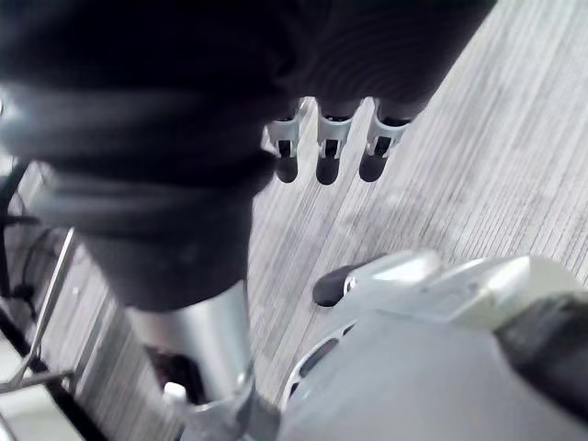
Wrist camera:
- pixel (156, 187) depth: 2.1 in
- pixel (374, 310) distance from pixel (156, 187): 6.5 in
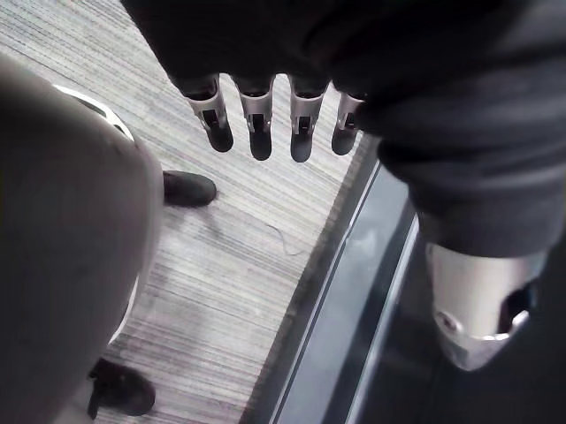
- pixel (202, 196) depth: 21.6 in
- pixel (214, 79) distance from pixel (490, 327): 5.2 in
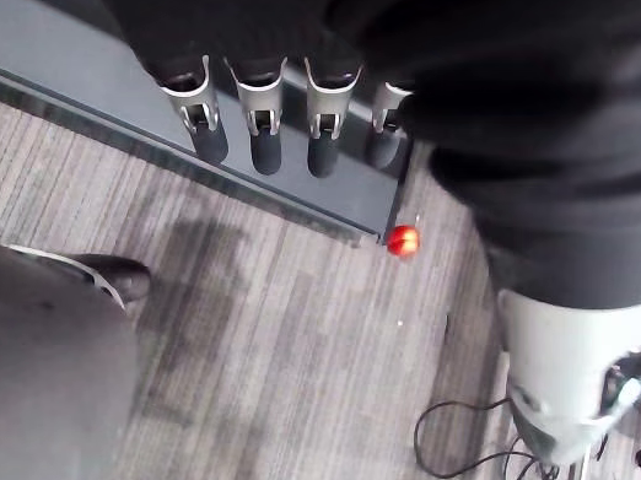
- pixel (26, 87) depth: 16.4 in
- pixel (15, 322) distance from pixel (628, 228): 8.8 in
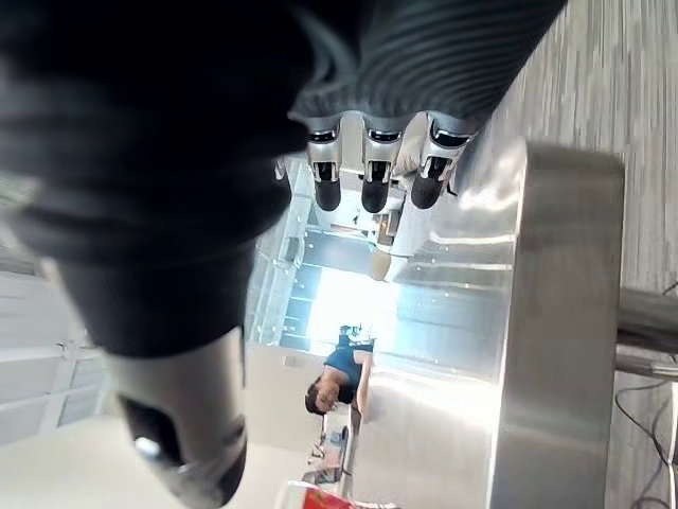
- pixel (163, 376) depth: 2.6 in
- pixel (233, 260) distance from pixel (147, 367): 1.1 in
